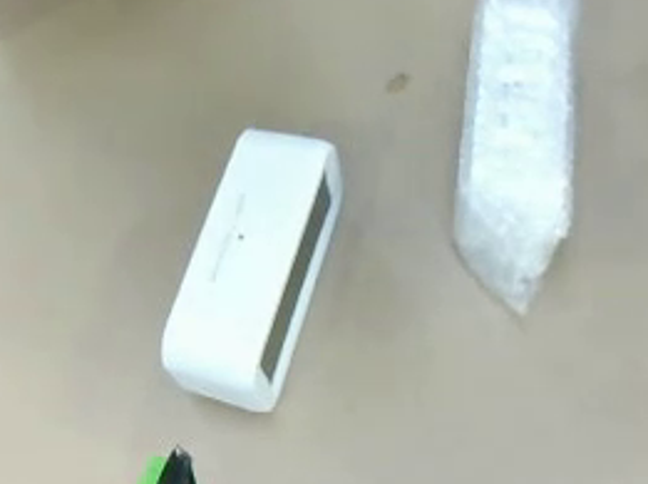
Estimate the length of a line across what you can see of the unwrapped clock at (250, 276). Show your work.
Real size ≈ 13.8 cm
Endpoints: (210, 399), (298, 135)
Size in pixels = √((298 - 210)² + (399 - 135)²) = 278 px
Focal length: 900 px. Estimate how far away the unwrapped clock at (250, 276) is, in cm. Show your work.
Depth = focal length × real size / size in pixels = 900 × 13.8 / 278 = 44.7 cm
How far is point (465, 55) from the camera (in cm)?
56.1
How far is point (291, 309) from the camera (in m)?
0.446
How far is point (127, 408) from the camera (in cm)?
46.3
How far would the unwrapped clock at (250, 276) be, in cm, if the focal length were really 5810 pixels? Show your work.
Depth = focal length × real size / size in pixels = 5810 × 13.8 / 278 = 288.4 cm
